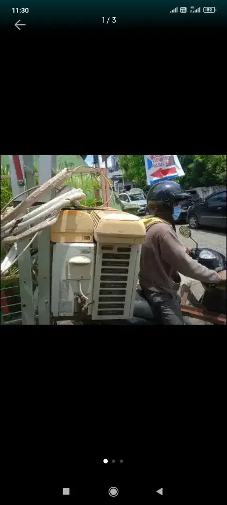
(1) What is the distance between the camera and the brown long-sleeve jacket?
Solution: About 2.57 meters.
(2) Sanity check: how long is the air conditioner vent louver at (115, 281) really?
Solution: It's about 0.57 meters long.
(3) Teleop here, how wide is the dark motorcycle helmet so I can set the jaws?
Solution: 0.21 meters wide.
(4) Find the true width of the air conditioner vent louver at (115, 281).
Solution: The air conditioner vent louver at (115, 281): about 0.31 meters.
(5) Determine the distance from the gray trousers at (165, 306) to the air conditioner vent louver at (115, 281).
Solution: roughly 0.42 meters
